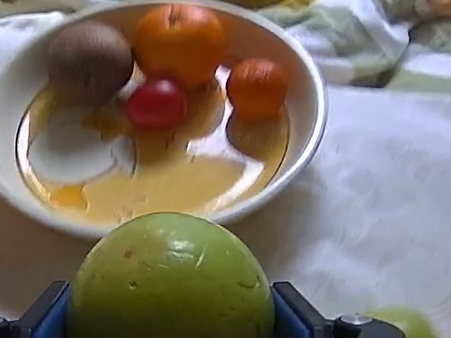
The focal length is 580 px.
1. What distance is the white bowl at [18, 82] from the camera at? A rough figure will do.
35 cm
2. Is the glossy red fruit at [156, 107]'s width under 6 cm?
yes
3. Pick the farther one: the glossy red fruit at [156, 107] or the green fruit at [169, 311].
the glossy red fruit
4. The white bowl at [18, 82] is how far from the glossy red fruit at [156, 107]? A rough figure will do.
9 cm
